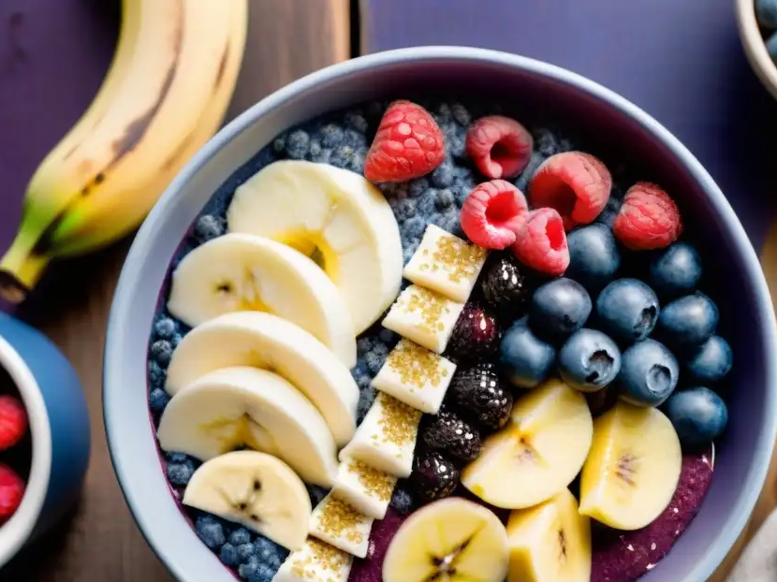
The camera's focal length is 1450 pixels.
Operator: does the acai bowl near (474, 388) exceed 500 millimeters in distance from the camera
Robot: No.
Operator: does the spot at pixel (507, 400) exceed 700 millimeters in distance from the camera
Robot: No.
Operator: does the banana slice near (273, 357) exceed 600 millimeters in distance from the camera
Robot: No.
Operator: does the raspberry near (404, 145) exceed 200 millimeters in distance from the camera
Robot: Yes.
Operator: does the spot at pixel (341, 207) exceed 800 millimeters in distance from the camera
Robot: No.
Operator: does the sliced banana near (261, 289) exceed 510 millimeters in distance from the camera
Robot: No.
